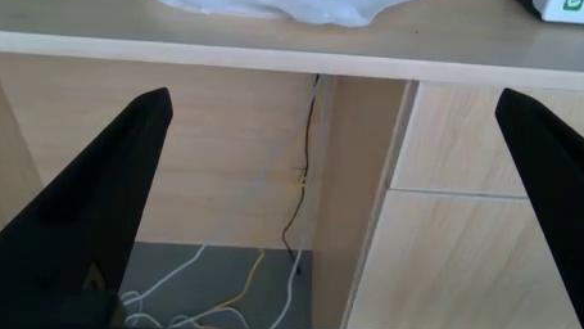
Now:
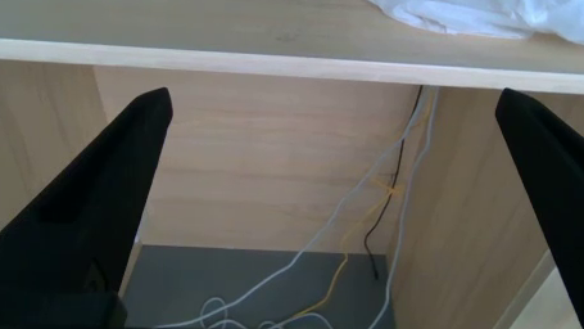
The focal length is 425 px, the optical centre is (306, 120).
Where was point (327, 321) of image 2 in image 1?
[242, 316]
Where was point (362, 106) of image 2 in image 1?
[261, 98]
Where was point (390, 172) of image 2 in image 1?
[301, 167]
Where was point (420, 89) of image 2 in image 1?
[316, 82]
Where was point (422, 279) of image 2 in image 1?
[319, 274]
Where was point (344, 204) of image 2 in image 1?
[259, 199]
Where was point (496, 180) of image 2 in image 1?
[347, 171]
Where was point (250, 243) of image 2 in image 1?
[174, 236]
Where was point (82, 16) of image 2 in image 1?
out of view
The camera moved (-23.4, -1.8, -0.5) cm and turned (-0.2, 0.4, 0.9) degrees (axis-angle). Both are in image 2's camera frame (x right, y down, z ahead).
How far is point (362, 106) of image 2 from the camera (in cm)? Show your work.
In image 1: (261, 98)
Lens distortion: small
With the camera's turn undone = (261, 98) rotated by (0.2, -0.4, -0.9) degrees = (258, 97)
Parallax in x = 258 - 362 = -104 px
Pixels from centre = 258 - 306 = -48 px
Depth = (focal length · move right - pixels from centre · move ahead) / parallax = (425 · (-23.4) - (-48) · (-0.5)) / (-104) = (-9945 - 24) / (-104) = -9969 / (-104) = 95.9 cm
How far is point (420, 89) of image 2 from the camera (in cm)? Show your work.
In image 1: (316, 82)
Lens distortion: small
With the camera's turn undone = (316, 82) rotated by (0.2, -0.4, -0.9) degrees = (312, 80)
Parallax in x = 312 - 420 = -108 px
Pixels from centre = 312 - 306 = 6 px
Depth = (focal length · move right - pixels from centre · move ahead) / parallax = (425 · (-23.4) - 6 · (-0.5)) / (-108) = (-9945 - (-3)) / (-108) = -9942 / (-108) = 92.1 cm
